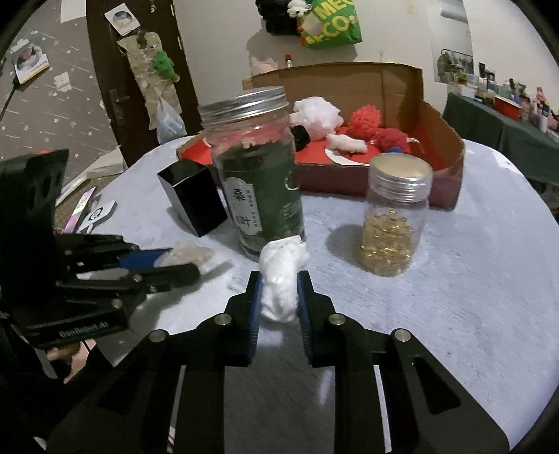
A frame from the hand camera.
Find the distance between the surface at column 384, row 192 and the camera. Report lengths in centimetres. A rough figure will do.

11 centimetres

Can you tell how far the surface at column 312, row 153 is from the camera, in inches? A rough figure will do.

12 inches

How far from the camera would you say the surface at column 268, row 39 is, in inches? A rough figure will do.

40 inches

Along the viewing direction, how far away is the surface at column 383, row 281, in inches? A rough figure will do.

5 inches

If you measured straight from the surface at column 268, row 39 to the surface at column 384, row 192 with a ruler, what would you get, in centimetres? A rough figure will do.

150 centimetres

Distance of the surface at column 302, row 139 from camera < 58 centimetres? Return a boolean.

true

